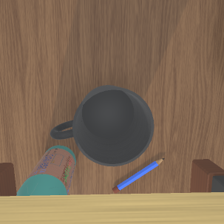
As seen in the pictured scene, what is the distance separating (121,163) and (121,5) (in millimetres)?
228

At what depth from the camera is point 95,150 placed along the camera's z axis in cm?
25.1

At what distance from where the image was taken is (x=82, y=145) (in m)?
0.226

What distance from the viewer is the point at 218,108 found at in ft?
1.092

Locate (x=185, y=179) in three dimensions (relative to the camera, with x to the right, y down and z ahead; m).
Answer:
(0.130, 0.122, 0.349)

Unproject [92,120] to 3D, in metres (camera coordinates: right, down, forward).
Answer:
(-0.031, 0.014, 0.315)

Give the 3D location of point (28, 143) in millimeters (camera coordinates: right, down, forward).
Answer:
(-139, 53, 317)

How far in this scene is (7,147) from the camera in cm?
31.5

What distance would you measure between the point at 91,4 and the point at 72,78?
109 millimetres

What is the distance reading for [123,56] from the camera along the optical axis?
308 mm

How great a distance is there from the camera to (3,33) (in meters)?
0.288

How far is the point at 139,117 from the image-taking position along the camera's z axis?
0.916 ft

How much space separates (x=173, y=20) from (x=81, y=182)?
0.991 feet

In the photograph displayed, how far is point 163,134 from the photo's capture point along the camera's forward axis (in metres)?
0.333

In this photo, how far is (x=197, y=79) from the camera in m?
0.323
